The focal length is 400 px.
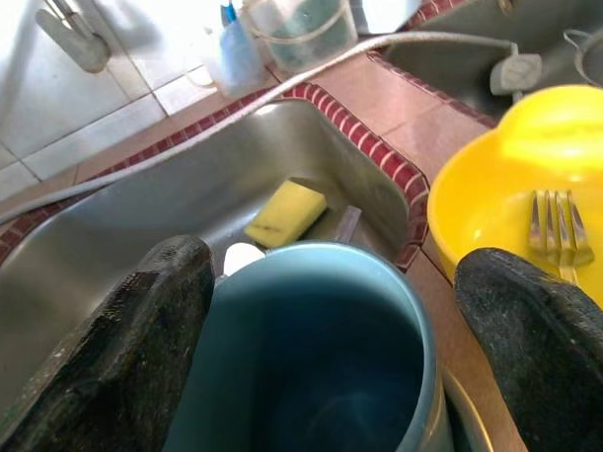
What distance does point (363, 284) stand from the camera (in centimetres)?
12.7

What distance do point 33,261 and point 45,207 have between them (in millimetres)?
65

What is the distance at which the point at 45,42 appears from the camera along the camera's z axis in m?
0.443

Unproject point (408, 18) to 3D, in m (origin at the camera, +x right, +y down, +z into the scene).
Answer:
(0.126, -0.245, 0.464)

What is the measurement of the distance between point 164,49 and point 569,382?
53.2 centimetres

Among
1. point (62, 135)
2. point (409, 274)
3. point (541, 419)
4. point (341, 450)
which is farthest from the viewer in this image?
point (62, 135)

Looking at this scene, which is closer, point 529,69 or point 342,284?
point 342,284

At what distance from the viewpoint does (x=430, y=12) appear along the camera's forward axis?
0.479 m

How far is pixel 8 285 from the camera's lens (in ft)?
1.397

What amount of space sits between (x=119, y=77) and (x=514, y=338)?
1.739ft

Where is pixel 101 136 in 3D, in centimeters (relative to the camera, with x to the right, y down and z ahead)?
(-26.1, -11.7, 51.8)

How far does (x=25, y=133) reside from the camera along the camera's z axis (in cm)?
49.0

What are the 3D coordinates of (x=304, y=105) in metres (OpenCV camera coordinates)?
(0.004, -0.136, 0.445)

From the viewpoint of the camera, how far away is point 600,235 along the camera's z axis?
0.579ft

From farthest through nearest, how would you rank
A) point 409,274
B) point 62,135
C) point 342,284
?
point 62,135, point 409,274, point 342,284

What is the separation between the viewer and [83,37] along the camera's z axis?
0.409 meters

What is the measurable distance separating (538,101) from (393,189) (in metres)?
0.128

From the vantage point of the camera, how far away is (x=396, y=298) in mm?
115

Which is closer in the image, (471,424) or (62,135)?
(471,424)

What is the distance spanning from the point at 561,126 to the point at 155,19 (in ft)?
1.478

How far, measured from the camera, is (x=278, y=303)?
0.478 ft

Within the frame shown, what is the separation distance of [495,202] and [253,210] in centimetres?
37.9

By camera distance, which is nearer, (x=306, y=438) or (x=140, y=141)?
(x=306, y=438)
